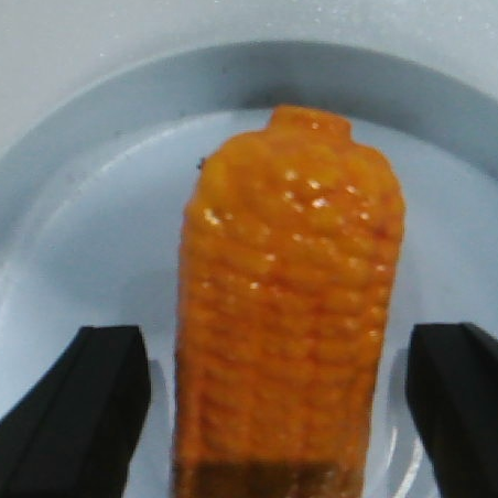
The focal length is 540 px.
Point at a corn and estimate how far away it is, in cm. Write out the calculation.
Location: (295, 208)
Endpoints: (179, 300), (387, 306)
Span in pixels = √((387 − 179)² + (306 − 300)²) = 208 px
Physical span ≈ 4.0 cm
Distance = focal length × physical span ÷ span in pixels = 540 × 4.0 ÷ 208 = 10.4 cm
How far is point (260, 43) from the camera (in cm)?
13.5
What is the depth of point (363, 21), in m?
0.135
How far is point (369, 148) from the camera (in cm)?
10.7
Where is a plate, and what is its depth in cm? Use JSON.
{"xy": [61, 245], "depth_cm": 14.5}
